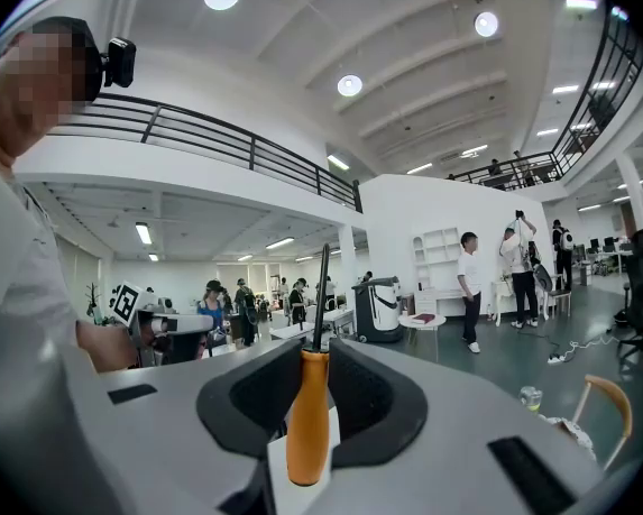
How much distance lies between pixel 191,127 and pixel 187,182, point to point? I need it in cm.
About 104.6 cm.
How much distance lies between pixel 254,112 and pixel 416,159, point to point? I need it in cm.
About 655.8 cm.
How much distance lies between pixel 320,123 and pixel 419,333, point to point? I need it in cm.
About 510.4 cm.
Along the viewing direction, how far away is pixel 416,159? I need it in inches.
I'd estimate 239.1 in.
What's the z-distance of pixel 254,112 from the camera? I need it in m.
The camera is 2.464 m from pixel 254,112.
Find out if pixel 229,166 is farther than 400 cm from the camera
No.
